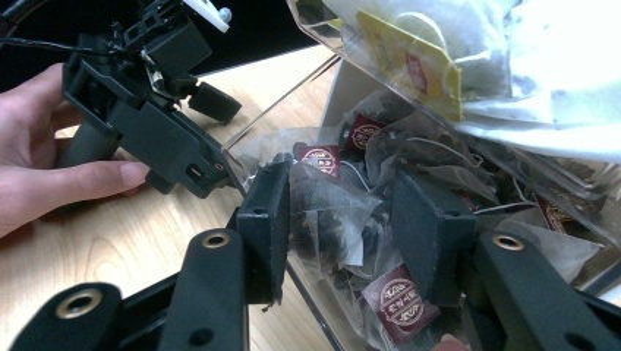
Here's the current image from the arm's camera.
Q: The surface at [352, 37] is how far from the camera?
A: I'd estimate 9.7 cm.
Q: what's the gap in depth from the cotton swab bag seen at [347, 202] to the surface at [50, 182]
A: The camera can't see the cotton swab bag from here.
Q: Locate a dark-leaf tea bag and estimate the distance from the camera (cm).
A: [330, 212], 12.7 cm
